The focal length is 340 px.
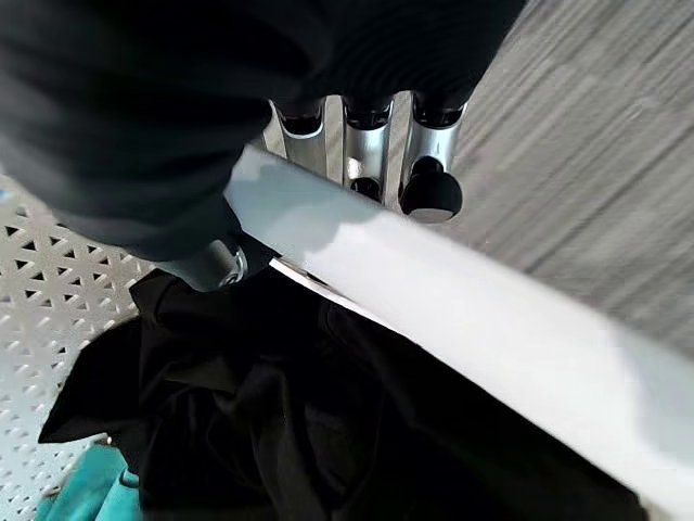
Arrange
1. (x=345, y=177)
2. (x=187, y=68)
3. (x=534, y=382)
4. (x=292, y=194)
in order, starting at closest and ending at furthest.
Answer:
1. (x=187, y=68)
2. (x=534, y=382)
3. (x=292, y=194)
4. (x=345, y=177)

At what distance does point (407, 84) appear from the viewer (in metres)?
0.081

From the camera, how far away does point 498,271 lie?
6.9cm

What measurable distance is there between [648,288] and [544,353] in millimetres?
693

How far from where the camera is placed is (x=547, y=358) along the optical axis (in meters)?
0.063

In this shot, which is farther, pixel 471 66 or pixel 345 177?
pixel 345 177

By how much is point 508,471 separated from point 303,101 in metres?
0.121

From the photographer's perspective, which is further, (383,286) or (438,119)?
(438,119)

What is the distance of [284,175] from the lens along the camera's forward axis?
0.088 meters

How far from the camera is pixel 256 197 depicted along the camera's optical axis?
0.092m

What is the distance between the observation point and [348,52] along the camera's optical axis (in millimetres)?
65

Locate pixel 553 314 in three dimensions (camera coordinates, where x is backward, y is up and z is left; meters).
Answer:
(-0.064, -0.007, -0.041)

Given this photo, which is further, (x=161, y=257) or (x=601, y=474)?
(x=601, y=474)

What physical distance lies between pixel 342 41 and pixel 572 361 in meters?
0.071

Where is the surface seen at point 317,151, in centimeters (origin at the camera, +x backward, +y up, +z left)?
(-12.8, 4.7, 0.5)

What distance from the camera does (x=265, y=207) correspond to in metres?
0.091

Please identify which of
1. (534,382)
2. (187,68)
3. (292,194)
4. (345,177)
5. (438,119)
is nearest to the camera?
(187,68)

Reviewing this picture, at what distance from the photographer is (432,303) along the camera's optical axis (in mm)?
72

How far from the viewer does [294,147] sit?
12.3 centimetres

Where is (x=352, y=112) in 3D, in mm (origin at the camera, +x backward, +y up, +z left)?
(-105, 51, -7)

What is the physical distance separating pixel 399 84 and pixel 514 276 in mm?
51

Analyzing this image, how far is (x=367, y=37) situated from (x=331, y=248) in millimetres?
43

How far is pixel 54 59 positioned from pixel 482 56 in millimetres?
80
